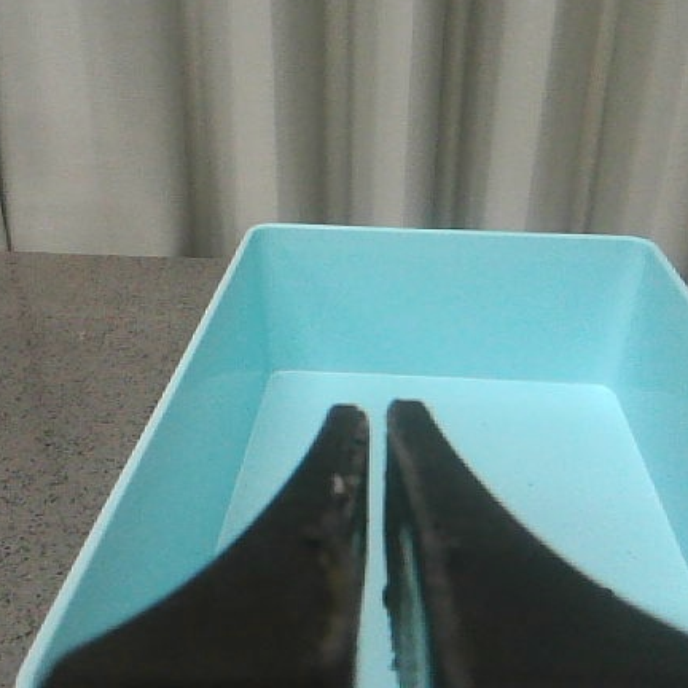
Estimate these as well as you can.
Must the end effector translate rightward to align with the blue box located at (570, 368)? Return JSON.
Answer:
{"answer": true}
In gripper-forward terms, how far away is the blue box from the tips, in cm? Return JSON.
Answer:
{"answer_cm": 34.2}
